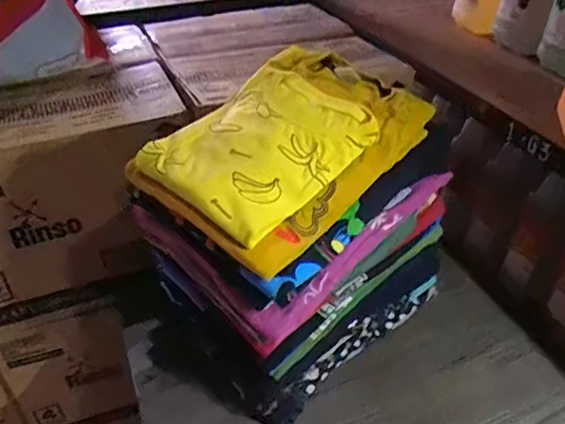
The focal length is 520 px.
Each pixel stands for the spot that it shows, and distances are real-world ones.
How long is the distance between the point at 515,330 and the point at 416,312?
150mm

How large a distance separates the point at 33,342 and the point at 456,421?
2.319ft

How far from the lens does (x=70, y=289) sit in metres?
0.895

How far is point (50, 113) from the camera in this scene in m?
0.808

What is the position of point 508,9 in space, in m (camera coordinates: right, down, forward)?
(0.422, -0.378, 0.979)

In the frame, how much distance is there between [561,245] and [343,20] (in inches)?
25.52

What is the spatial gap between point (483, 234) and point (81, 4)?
1098 mm

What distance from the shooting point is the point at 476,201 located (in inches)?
48.79

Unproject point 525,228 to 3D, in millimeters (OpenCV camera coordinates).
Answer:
(501, 34, 1080)

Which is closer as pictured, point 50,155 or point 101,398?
point 50,155

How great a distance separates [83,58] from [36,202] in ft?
0.881

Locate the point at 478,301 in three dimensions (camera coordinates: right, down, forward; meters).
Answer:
(0.318, 0.145, 0.849)

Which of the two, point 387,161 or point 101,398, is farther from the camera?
point 101,398

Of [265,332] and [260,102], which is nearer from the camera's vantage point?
[265,332]

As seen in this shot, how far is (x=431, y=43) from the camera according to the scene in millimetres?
1114

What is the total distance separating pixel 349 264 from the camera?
58.0 centimetres

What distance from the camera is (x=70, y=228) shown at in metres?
0.832

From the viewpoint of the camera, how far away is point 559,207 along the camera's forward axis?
970mm

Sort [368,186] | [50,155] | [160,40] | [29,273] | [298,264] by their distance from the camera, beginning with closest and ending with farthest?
[298,264]
[368,186]
[50,155]
[29,273]
[160,40]

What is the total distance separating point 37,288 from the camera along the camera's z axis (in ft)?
2.852

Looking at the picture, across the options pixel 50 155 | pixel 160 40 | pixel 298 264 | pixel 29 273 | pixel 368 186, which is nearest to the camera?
pixel 298 264

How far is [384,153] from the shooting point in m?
0.585

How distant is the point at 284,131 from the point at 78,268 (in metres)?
0.486
